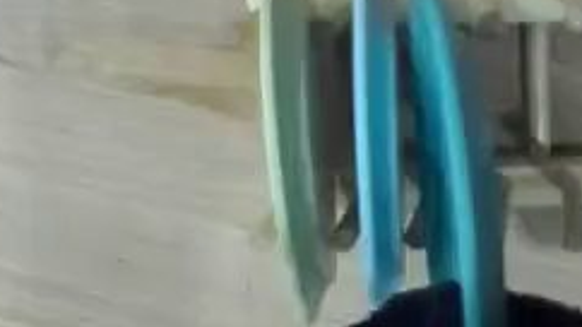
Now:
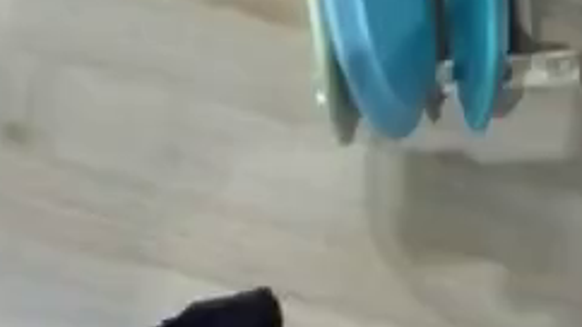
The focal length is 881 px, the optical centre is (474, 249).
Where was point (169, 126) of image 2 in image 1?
[114, 233]
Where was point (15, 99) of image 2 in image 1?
out of view
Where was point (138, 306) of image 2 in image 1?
out of view
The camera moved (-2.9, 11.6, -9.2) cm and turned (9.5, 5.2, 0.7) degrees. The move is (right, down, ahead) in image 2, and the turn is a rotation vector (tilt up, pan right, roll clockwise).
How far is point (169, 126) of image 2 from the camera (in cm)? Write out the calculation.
Match in image 1: (114, 233)
Lens distortion: small
Without the rotation = (114, 233) rotated by (-9.5, -5.2, -0.7) degrees = (13, 388)
Disparity in y = 388 - 126 = 262 px
Pixels from centre = 388 - 249 = 139 px
Depth = (focal length × move down - pixels from centre × move ahead) / disparity = (881 × 11.6 - 139 × (-9.2)) / 262 = (10219.6 - (-1278.8)) / 262 = 11498.4 / 262 = 43.9 cm
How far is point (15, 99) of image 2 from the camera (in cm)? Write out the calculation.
Match in image 1: out of view, so can't triangulate
Depth by eye ≈ 43.3 cm
